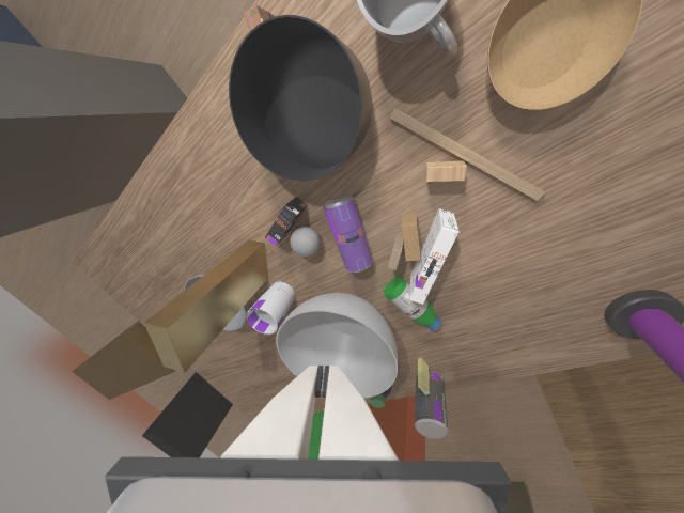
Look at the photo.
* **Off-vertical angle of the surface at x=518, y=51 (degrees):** 90
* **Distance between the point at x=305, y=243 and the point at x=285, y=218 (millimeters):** 55
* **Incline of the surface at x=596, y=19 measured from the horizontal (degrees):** 42
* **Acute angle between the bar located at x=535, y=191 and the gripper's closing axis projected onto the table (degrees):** 25
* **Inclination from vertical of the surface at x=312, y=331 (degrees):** 36
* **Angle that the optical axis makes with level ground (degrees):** 56
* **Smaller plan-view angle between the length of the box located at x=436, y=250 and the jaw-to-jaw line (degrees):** 78
